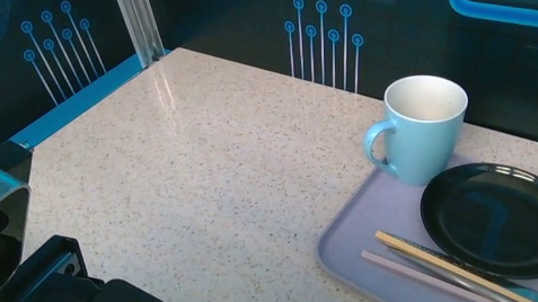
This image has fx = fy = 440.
Question: Width of the pale blue mug at (424, 126) please. I need it in inches.
Answer: 3.3

Question: Given the speckled stone-look desk at (221, 154) and the lilac tray at (356, 233), return the one farther from the camera.
Answer: speckled stone-look desk

Question: Checking: how far is the pale blue mug at (424, 126) from the shiny black plate at (503, 216) in inches?
Answer: 4.9

Question: Report the longest visible dimension of the pale blue mug at (424, 126). I need it in inches.
Answer: 4.6

